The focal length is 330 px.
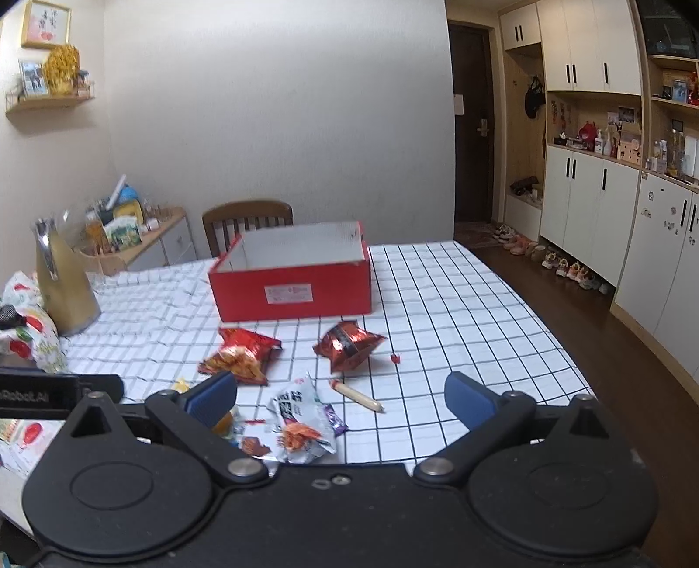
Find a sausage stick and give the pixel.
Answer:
(358,396)

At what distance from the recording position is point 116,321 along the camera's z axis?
61.2 cm

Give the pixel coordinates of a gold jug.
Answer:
[63,284]

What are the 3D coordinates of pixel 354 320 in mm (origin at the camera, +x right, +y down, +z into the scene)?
(20, 39, 563)

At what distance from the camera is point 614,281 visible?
159.3cm

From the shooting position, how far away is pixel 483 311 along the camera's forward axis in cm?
55.2

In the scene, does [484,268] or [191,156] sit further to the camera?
[191,156]

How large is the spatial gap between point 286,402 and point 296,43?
138.7 cm

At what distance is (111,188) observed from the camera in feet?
3.890

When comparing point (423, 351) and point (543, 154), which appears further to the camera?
point (543, 154)

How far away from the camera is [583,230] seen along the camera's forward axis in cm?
184.1

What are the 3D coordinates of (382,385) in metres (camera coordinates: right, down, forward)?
(0.054, 0.117, 0.424)

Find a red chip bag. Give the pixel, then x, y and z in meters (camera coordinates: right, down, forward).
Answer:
[240,356], at (-0.140, 0.081, 0.426)

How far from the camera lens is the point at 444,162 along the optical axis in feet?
4.506

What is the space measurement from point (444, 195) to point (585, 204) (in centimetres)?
128.0

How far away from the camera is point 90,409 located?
66 mm

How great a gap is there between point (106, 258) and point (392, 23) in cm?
145.2

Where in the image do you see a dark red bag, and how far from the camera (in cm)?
(347,343), 43.0 cm

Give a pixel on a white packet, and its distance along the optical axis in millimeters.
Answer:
[297, 408], 355 millimeters

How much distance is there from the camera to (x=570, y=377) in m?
0.381

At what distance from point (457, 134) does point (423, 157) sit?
72.02 inches

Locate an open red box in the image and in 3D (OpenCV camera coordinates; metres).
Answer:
[291,286], at (-0.086, -0.018, 0.541)
